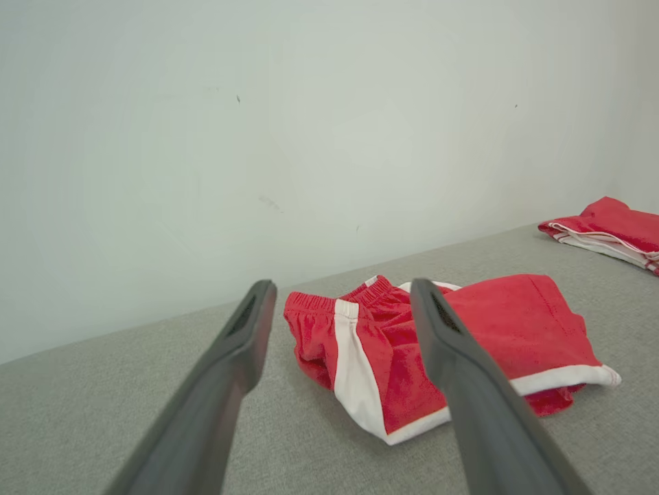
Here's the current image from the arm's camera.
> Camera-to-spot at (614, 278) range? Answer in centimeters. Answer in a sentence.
Measured from the camera, the spot at (614, 278) is 39.1 centimetres away.
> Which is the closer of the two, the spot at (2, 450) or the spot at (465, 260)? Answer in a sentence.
Of the spot at (2, 450) and the spot at (465, 260), the shallower in depth is the spot at (2, 450).
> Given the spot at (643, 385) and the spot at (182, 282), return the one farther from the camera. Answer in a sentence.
Of the spot at (643, 385) and the spot at (182, 282), the one sitting further away is the spot at (182, 282).
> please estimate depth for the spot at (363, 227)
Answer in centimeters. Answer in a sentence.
The range from the camera to the spot at (363, 227) is 66.2 centimetres.
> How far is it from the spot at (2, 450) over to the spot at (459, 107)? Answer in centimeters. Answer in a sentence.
In the real scene, the spot at (2, 450) and the spot at (459, 107) are separated by 78.6 centimetres, point to point.
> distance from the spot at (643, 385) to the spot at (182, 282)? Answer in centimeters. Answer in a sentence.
In the real scene, the spot at (643, 385) and the spot at (182, 282) are separated by 59.5 centimetres, point to point.
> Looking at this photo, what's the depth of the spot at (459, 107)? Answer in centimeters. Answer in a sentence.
The depth at the spot at (459, 107) is 65.9 centimetres.
